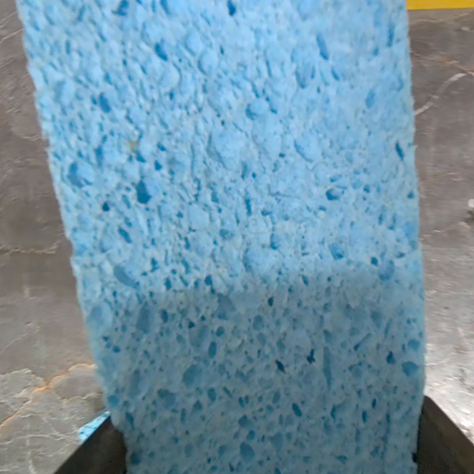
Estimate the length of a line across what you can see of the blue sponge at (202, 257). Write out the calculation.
Real size ~ 7.3 cm
Opposite edges: (73, 269), (418, 238)
Size in the image = sqrt((418 - 73)**2 + (269 - 238)**2) = 346 px
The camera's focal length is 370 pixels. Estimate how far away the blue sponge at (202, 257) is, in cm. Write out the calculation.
Depth = focal length * real size / size in the image = 370 * 7.3 / 346 = 7.8 cm
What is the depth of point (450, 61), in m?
0.175
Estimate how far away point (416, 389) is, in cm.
8.2
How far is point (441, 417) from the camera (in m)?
0.084
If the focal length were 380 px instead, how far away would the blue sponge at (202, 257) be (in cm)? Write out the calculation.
Depth = focal length * real size / size in the image = 380 * 7.3 / 346 = 8.0 cm
